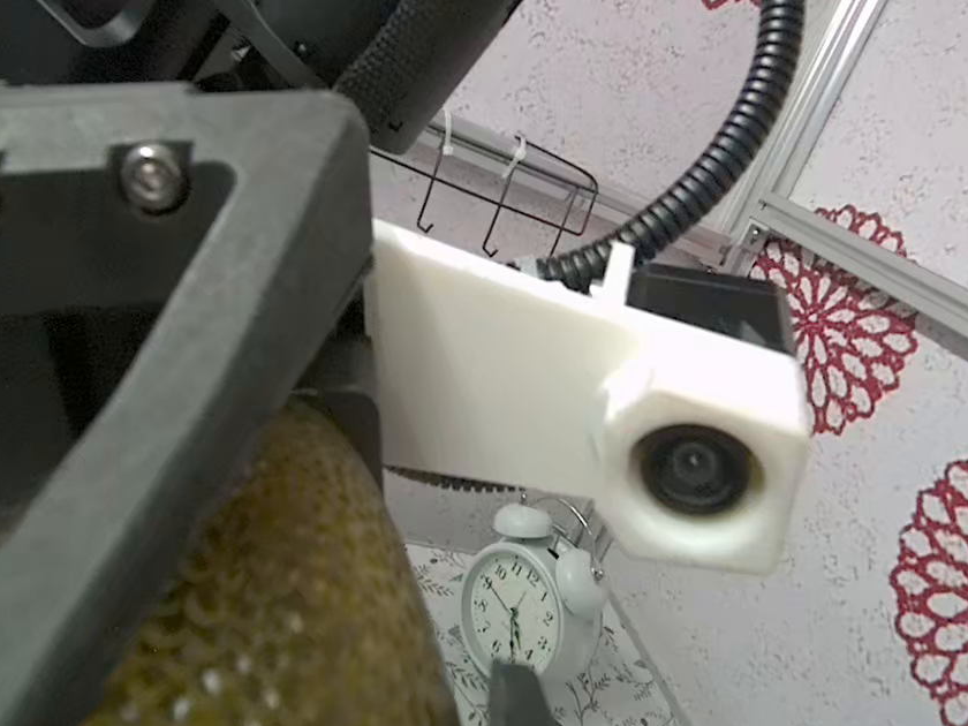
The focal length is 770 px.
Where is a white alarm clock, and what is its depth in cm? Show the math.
Position in the image: (529, 605)
Opposite edges: (464, 582), (603, 606)
Size in the image = √((603 − 464)² + (606 − 582)²) = 141 px
Physical size ≈ 12.1 cm
Distance = focal length × physical size ÷ size in the image = 770 × 12.1 ÷ 141 = 66.1 cm
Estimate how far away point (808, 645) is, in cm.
64.6
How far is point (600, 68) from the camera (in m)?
0.721
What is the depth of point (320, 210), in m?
0.086
